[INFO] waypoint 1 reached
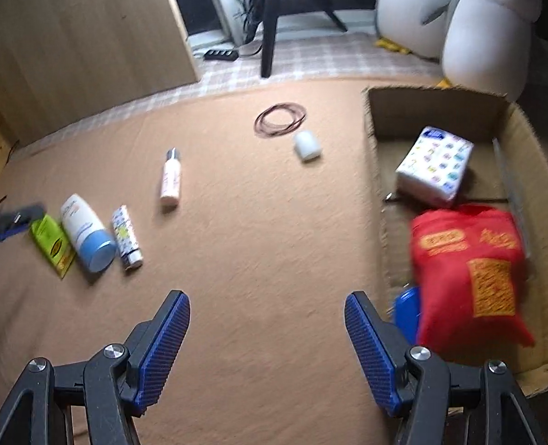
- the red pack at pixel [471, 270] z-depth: 141 millimeters
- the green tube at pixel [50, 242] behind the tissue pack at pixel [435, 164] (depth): 91 millimeters
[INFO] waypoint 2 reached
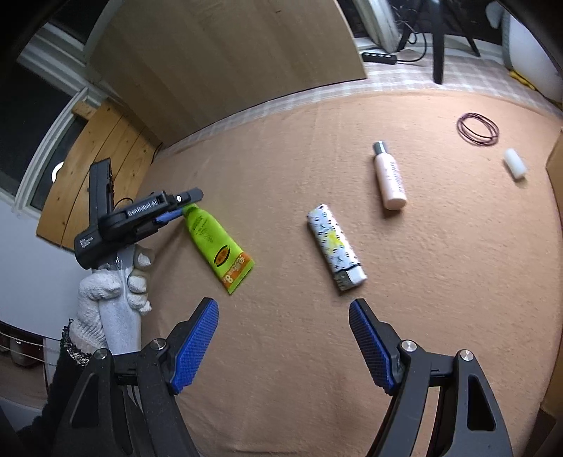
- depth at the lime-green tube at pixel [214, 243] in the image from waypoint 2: 257 millimeters
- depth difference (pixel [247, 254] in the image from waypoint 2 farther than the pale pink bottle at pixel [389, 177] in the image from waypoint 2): 72 millimeters
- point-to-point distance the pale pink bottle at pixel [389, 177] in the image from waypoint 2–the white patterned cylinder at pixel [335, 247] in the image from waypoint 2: 79 millimeters
